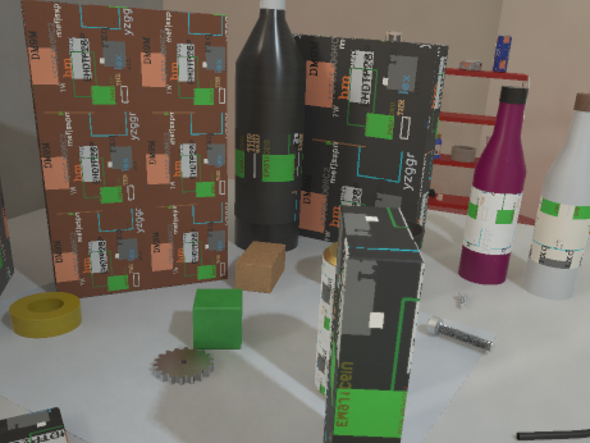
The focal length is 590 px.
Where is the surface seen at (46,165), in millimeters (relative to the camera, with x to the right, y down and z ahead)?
(-233, -51, 579)

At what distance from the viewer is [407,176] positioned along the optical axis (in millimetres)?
760

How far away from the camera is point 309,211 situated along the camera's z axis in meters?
0.840

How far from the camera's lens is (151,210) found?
632 millimetres

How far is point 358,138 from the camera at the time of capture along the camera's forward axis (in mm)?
779

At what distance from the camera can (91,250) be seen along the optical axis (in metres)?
0.619

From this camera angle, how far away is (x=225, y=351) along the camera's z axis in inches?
21.05

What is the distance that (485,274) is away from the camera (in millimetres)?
708

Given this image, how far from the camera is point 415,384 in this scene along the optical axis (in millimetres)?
492

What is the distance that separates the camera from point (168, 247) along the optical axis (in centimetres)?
65.2
